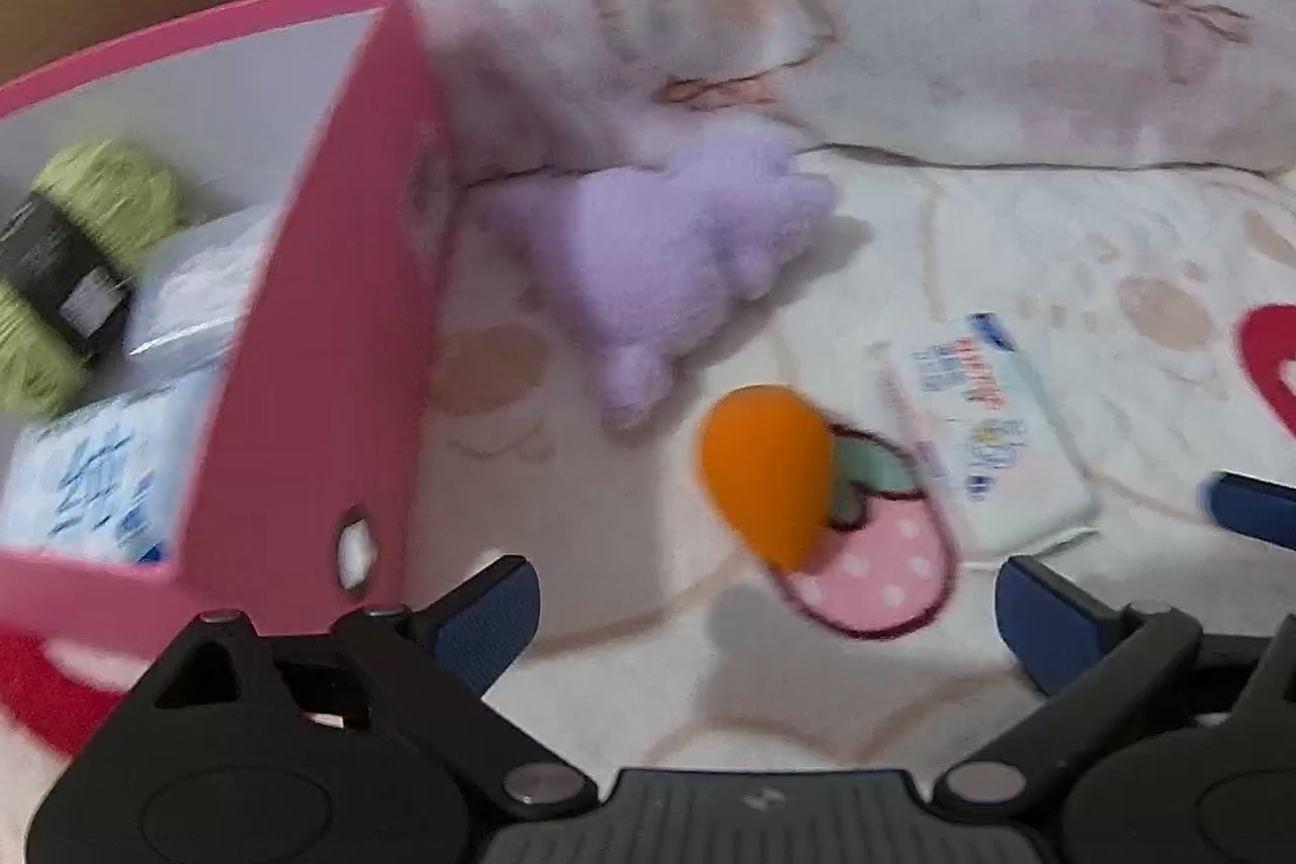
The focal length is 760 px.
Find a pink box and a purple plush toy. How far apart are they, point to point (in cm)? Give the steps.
Pink box: pixel (339, 330), depth ≈ 17.2 cm
Purple plush toy: pixel (677, 261), depth ≈ 23.5 cm
Difference in the image plane ≈ 8.6 cm
Depth difference = 23.5 - 17.2 = 6.3 cm
Total distance = √(difference in the image plane² + depth difference²) = √(8.6² + 6.3²) = 10.7 cm
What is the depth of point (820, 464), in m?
0.213
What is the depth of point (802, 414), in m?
0.213
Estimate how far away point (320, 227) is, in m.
0.159
